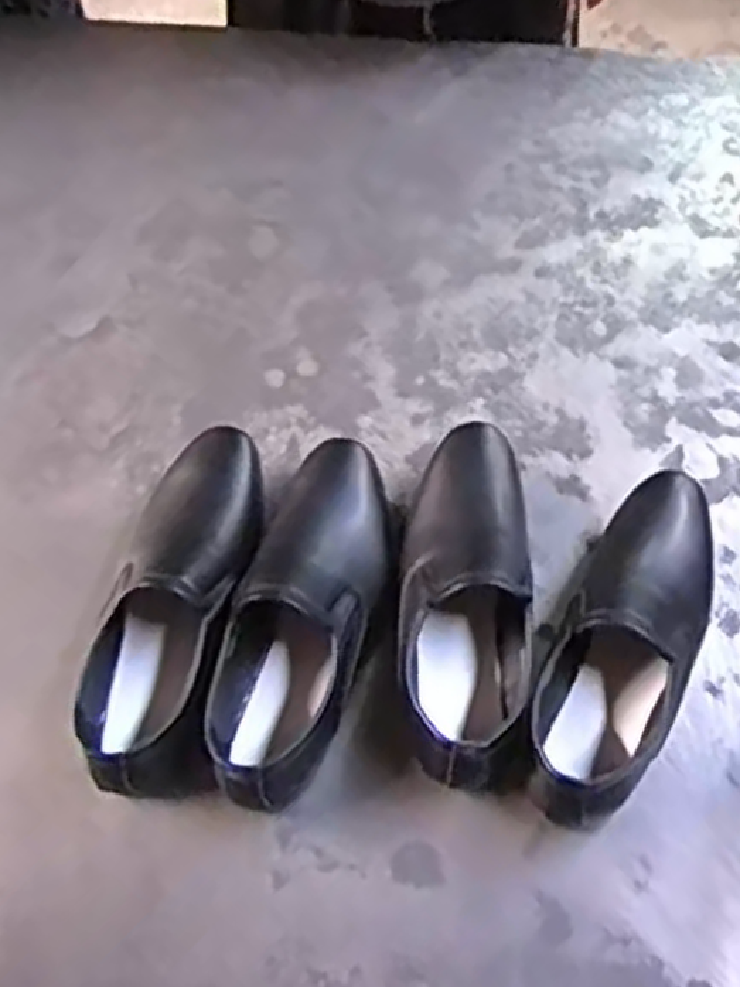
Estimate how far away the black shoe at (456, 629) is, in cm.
79.2
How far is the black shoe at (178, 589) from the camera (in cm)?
77.8
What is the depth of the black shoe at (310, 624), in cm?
77.9
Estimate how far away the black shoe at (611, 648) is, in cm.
77.2
